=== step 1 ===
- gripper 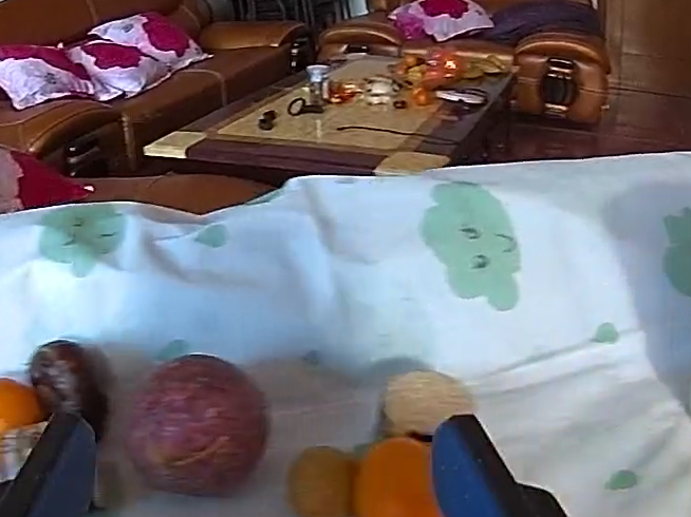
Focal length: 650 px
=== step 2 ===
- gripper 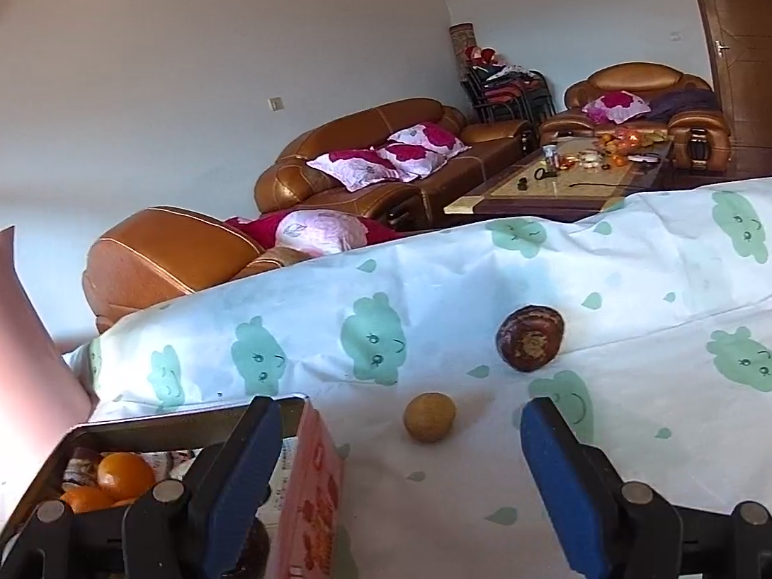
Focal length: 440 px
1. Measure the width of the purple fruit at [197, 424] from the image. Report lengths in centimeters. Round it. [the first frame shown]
5cm or so.
